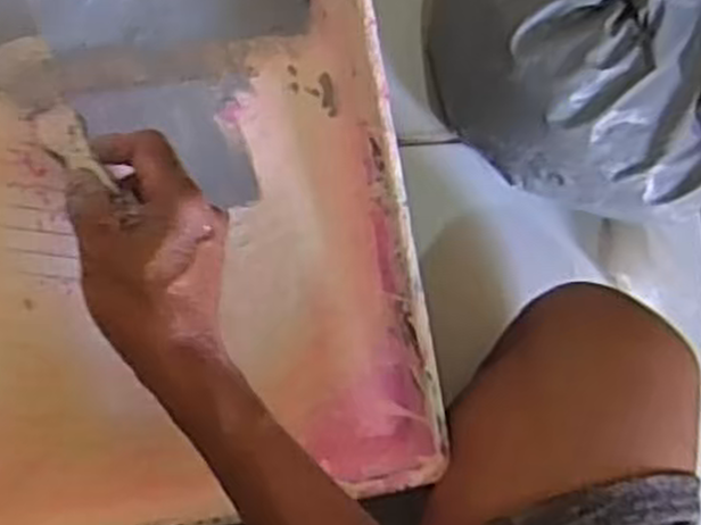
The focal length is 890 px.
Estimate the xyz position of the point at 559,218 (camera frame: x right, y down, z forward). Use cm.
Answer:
(12.6, -3.0, 62.3)

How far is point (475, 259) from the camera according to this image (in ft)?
1.923

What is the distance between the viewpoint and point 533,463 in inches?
18.64

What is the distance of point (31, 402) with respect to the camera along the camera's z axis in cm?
44.5

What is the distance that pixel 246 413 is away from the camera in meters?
0.361

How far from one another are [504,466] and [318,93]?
0.223 metres

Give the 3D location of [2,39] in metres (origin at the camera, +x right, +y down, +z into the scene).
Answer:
(-0.197, -0.128, 0.471)

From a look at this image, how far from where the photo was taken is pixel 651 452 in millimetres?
481

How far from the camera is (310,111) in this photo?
520mm

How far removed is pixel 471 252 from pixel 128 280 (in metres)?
0.268

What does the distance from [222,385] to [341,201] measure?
18.3 centimetres

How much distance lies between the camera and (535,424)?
0.485m

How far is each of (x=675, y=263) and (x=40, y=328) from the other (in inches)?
15.92

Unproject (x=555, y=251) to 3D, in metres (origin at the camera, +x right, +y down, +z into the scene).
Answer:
(0.124, -0.009, 0.625)

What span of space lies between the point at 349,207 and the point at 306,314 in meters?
0.066

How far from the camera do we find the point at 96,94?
0.476m

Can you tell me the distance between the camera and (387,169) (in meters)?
0.494

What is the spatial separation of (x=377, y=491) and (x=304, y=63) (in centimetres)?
24.2
